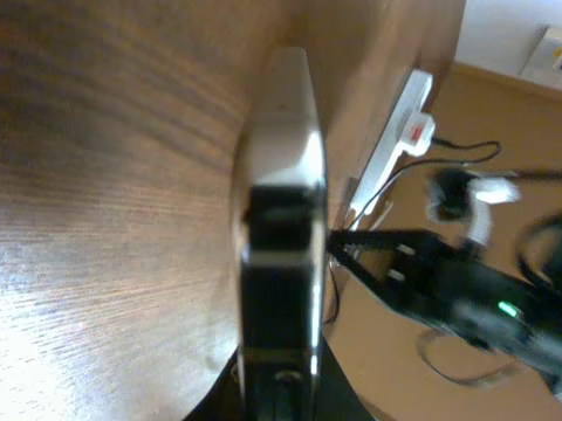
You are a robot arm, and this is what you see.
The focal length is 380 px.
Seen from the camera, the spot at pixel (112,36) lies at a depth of 11.7 cm.
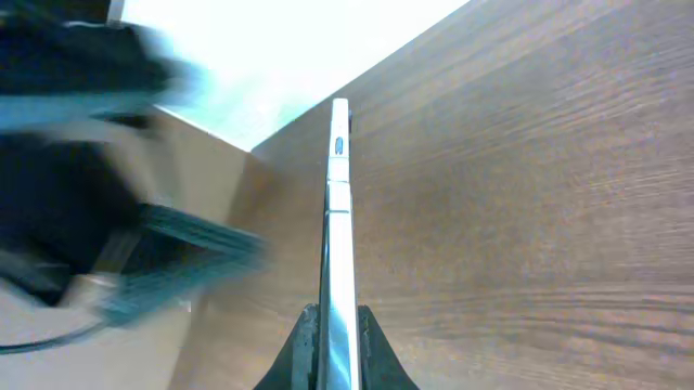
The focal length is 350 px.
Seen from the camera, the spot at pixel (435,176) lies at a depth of 38.4 cm.
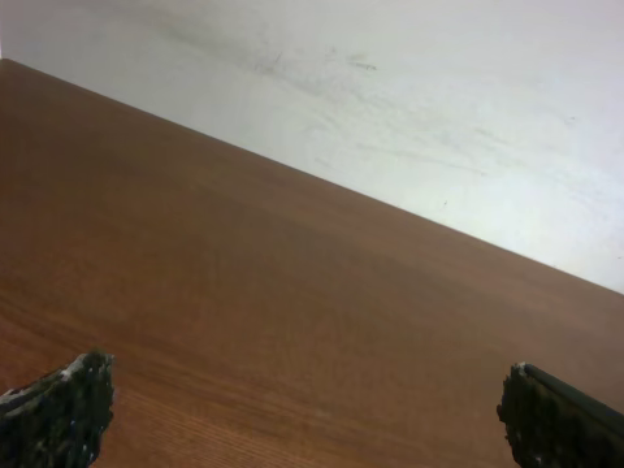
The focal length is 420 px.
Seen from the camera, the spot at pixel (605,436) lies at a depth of 6.7 cm.
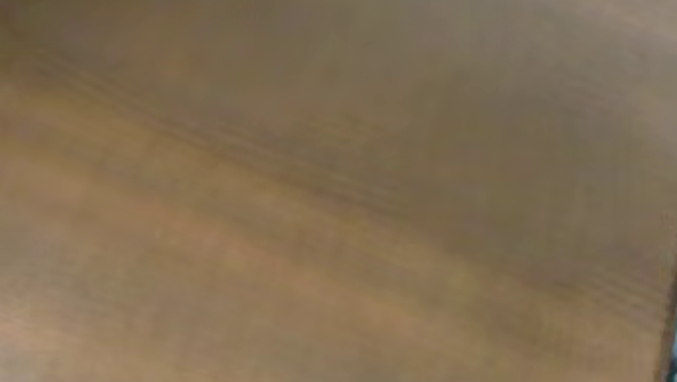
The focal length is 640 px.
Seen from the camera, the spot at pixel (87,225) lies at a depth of 45.6 cm.
